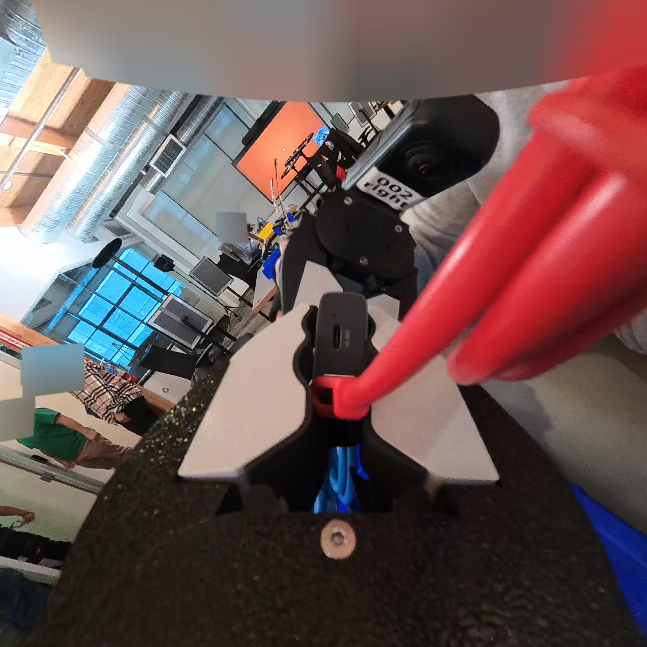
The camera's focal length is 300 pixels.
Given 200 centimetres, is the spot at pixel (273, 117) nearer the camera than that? no
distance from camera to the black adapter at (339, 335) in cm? roughly 10.5 centimetres
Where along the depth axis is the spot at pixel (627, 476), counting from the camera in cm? roughly 21.6 centimetres
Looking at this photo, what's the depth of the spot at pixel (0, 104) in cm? roughly 205.6 centimetres
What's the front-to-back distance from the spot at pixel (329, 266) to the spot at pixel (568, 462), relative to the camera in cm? roughly 5.8 centimetres
